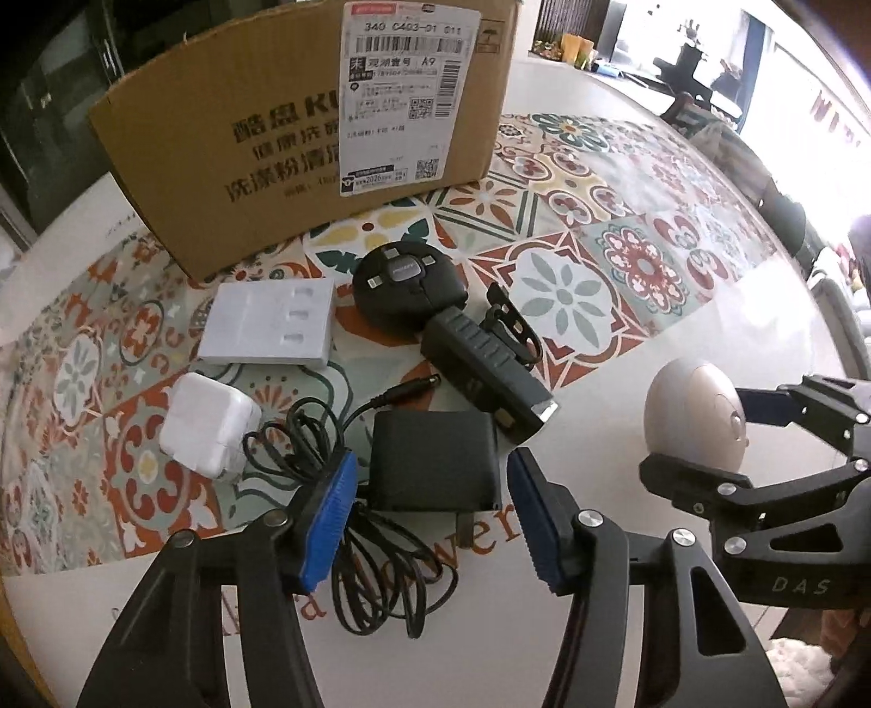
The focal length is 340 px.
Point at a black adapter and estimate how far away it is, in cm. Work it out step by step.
Position in the image: (434, 461)
Edge pixels: (370, 477), (499, 479)
Apparent size = √((499 − 370)² + (479 − 477)²) = 129 px
Actual size ≈ 5.0 cm
Depth = focal length × actual size / apparent size = 340 × 5.0 / 129 = 13.2 cm
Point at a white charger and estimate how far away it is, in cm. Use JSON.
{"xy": [207, 421], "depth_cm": 12.7}
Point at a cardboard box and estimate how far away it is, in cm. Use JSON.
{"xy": [197, 131], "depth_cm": 10.0}
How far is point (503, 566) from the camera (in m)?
0.137
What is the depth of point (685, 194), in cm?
27.5
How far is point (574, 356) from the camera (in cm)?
18.0
